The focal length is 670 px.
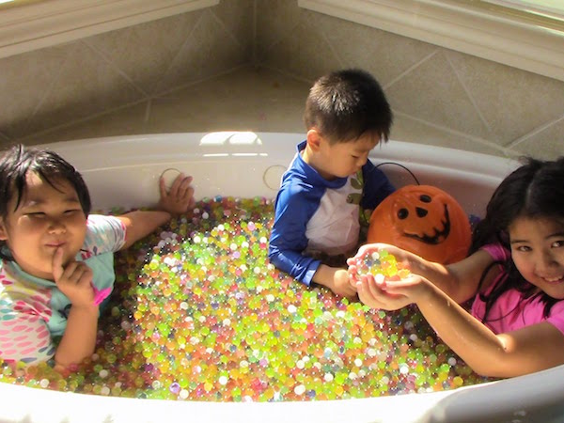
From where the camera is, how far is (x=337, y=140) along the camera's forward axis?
1314mm

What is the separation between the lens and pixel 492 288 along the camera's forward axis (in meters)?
1.28

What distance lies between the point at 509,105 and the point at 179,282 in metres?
0.98

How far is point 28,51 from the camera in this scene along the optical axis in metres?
1.64

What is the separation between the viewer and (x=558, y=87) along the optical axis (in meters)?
1.63

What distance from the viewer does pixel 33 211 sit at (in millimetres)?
1115

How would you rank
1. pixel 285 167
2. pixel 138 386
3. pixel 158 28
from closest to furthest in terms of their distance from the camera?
1. pixel 138 386
2. pixel 285 167
3. pixel 158 28

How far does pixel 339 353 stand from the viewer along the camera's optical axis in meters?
1.24

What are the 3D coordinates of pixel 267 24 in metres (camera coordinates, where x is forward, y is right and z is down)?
(2.20, -0.05, -0.62)

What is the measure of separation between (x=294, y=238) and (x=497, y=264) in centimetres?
41

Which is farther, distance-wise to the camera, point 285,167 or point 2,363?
point 285,167

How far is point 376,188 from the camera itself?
152 cm

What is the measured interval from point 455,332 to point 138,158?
84 centimetres

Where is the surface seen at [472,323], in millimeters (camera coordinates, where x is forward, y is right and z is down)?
(1070, 306, 181)

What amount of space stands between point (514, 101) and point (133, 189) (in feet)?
3.26

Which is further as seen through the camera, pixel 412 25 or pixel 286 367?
pixel 412 25

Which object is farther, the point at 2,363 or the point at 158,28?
the point at 158,28

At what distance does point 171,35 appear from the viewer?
6.49ft

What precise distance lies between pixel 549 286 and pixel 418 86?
93 cm

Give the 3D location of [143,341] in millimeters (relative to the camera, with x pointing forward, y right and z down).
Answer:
(1288, -268, 251)

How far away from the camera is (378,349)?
126 cm

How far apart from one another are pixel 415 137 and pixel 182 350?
936 mm

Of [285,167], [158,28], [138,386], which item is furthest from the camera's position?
[158,28]
